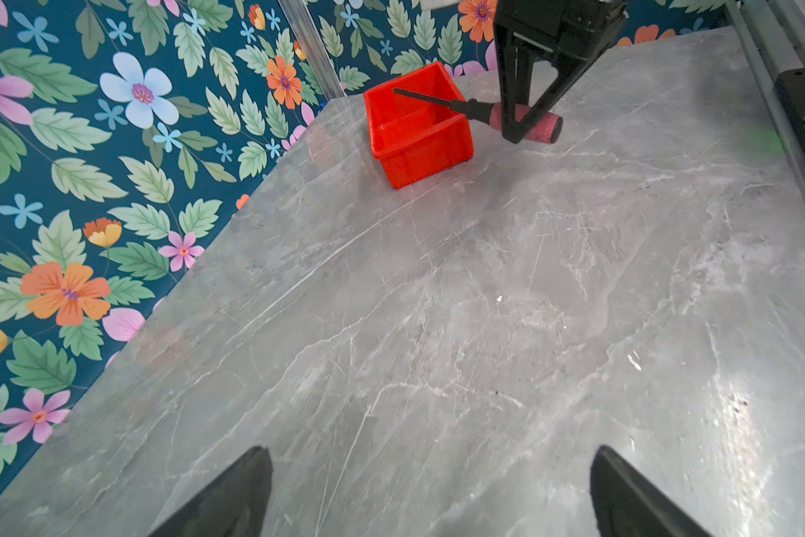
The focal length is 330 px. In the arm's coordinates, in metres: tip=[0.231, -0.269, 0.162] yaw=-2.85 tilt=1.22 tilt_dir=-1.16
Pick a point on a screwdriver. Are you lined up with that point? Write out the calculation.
Screwdriver: pixel (541, 130)
Going straight down, the gripper lands at: (516, 526)
Gap right in the picture ≈ 0.072 m
Gap up in the picture ≈ 0.228 m
Picture right, in the arm's axes = (cos(yaw), sin(yaw)) = (cos(-2.85), sin(-2.85)) = (-0.958, -0.287)
Picture up, in the arm's axes = (-sin(yaw), cos(yaw)) = (0.287, -0.958)
Move = gap right · picture right + gap up · picture up = 0.072 · (-0.958, -0.287) + 0.228 · (0.287, -0.958) = (-0.004, -0.239) m
Goal = tip + move = (0.231, -0.269) + (-0.004, -0.239) = (0.227, -0.508) m
Distance to move = √((-0.004)² + (-0.239)²) = 0.239 m
Lined up (within 0.02 m)? 0.239 ≥ 0.02, so no
